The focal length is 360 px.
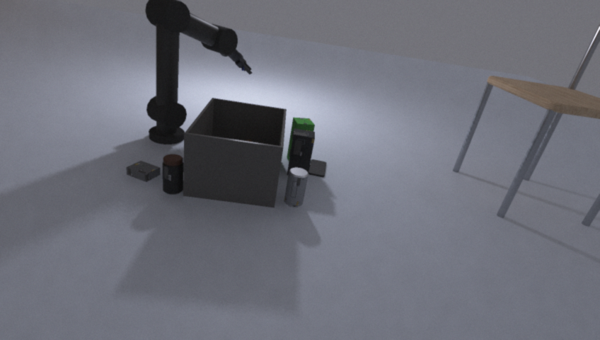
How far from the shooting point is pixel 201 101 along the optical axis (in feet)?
6.735

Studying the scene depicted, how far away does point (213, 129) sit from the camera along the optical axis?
1.472 meters

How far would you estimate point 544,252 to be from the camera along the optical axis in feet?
3.953

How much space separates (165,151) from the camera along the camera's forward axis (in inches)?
56.08

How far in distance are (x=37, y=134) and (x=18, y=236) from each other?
66.4 centimetres

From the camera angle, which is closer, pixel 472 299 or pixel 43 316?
pixel 43 316

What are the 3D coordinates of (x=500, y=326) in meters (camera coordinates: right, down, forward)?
(0.494, 0.384, 0.875)

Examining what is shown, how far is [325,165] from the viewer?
152.7 centimetres

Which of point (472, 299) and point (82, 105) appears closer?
point (472, 299)

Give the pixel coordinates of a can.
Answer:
(296,187)

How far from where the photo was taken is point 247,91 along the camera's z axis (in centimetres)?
239.5

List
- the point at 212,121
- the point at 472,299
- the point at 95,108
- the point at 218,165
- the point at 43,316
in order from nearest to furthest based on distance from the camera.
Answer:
1. the point at 43,316
2. the point at 472,299
3. the point at 218,165
4. the point at 212,121
5. the point at 95,108

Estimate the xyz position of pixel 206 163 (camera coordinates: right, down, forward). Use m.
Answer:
(-0.293, -0.019, 1.110)

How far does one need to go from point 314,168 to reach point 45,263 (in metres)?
0.954

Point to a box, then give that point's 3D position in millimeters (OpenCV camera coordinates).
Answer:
(143, 171), at (-530, 4, 1202)

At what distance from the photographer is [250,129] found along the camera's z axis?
147.5cm

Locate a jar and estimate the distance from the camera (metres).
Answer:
(172,174), 1.119 metres

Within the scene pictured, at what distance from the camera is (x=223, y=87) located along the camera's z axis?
2394 mm

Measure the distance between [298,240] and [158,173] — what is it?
1.845 ft

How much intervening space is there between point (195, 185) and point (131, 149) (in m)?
0.425
